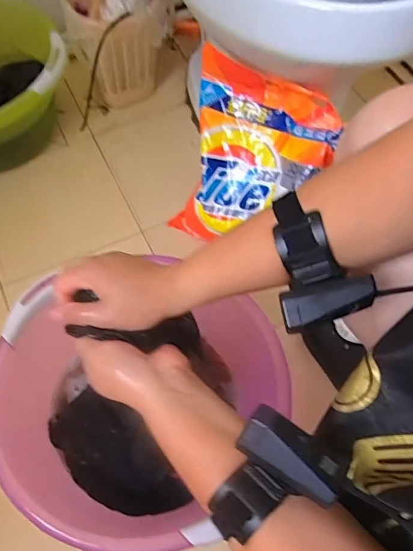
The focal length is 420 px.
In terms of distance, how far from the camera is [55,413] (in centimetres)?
62.4

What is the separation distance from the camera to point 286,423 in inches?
10.49

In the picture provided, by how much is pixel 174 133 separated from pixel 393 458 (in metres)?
0.930

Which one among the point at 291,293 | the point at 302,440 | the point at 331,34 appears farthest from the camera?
the point at 331,34

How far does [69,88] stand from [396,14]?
77.7 cm

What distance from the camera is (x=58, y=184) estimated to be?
0.976 meters

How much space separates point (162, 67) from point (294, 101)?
0.546 metres

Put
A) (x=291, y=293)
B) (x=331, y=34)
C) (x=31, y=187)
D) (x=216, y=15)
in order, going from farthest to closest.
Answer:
1. (x=31, y=187)
2. (x=216, y=15)
3. (x=331, y=34)
4. (x=291, y=293)

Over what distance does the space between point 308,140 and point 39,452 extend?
1.980ft

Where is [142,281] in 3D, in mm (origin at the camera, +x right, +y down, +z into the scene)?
(-55, 7, 356)

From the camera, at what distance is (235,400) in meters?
0.636

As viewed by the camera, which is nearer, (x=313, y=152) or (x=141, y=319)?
(x=141, y=319)

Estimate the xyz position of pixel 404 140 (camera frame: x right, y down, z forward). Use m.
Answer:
(0.131, -0.088, 0.316)

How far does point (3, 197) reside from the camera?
3.093 ft

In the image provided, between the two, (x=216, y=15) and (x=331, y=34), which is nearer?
(x=331, y=34)

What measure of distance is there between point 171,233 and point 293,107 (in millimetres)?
307

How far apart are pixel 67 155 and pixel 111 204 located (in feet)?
0.552

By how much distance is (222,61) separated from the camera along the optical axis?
2.381 ft

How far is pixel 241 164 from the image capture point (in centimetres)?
77.0

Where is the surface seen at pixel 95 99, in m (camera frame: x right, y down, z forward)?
(-0.276, -0.417, 1.072)

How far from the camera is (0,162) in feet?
3.212

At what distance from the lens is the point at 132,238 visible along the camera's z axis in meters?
0.885

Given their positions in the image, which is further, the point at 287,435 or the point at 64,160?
the point at 64,160
